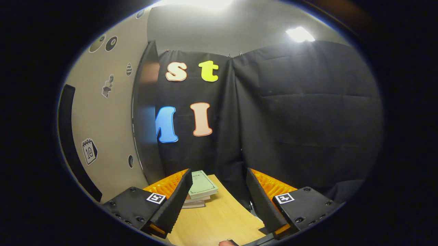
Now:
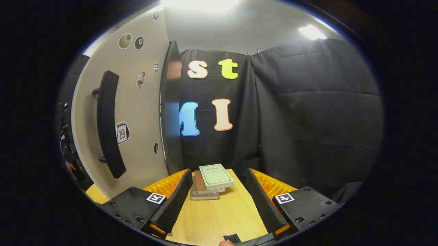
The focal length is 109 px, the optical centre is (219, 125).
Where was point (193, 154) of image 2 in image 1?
[173, 161]
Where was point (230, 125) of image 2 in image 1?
[210, 130]
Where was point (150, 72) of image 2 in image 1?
[120, 76]
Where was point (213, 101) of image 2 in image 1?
[192, 106]
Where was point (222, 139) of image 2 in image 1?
[202, 145]
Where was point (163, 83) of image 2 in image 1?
[137, 87]
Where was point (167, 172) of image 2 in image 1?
[147, 182]
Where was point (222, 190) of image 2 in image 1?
[207, 198]
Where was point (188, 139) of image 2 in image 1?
[166, 146]
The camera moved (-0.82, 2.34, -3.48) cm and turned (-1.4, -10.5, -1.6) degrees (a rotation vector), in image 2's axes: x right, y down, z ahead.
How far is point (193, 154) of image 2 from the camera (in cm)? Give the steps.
Match in image 1: (173, 161)
Lens distortion: too large to triangulate
Estimated depth ≈ 86.6 cm
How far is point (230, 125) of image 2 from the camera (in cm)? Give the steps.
Match in image 1: (210, 130)
Lens distortion: small
With the camera's turn undone = (210, 130) rotated by (1.4, 10.5, 1.6) degrees = (230, 127)
Shift in y = 127 − 125 = 2 px, too small to triangulate
Estimated depth ≈ 93.6 cm
